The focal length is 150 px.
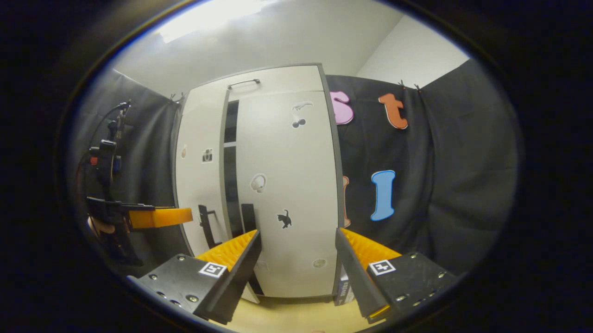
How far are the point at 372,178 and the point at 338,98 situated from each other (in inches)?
19.65

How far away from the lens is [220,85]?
1.259ft

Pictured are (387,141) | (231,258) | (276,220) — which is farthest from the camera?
(387,141)

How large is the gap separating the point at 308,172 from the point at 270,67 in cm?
42.4

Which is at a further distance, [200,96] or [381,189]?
[381,189]

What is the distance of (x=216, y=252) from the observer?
0.291 feet

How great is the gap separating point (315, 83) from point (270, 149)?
26.4cm

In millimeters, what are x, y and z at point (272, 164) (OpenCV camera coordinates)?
(-59, -14, 356)

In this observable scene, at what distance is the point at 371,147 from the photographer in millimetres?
649

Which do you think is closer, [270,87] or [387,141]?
[270,87]

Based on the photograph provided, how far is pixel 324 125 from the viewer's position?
35.3 cm

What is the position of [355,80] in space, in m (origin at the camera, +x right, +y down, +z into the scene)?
(0.348, -0.598, 0.677)

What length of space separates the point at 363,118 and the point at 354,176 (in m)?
0.34

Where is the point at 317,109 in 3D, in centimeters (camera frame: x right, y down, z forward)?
(5.3, -17.9, 35.9)

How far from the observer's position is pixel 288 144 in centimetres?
35.7

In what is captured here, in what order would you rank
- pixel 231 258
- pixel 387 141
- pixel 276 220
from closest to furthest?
pixel 231 258 < pixel 276 220 < pixel 387 141

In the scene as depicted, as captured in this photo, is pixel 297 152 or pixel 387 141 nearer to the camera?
pixel 297 152

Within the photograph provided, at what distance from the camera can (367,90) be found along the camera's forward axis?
661mm

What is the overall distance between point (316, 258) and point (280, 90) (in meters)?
0.54

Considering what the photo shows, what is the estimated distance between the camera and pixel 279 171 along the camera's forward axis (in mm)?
353

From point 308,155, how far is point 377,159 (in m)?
0.47

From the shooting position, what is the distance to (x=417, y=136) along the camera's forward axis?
0.59 m

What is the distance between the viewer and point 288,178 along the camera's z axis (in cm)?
35.0
